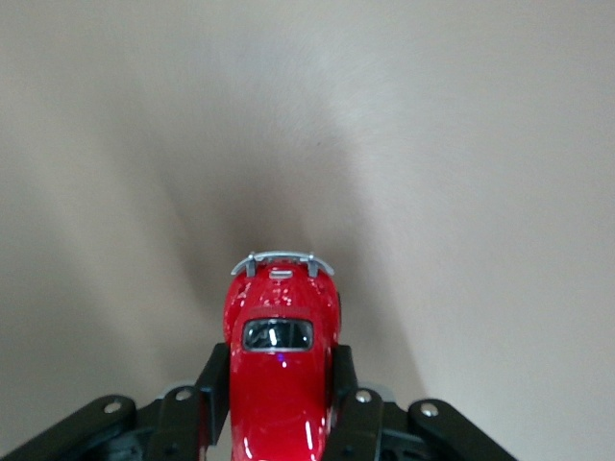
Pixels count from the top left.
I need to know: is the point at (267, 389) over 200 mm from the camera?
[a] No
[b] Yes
a
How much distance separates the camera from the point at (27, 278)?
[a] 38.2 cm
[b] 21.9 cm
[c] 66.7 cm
b
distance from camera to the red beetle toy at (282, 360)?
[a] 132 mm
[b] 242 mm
a
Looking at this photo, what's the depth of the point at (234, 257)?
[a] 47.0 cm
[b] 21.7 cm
b
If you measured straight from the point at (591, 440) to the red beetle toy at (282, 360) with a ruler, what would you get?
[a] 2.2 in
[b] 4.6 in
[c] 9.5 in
c
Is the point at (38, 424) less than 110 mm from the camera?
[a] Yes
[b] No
b
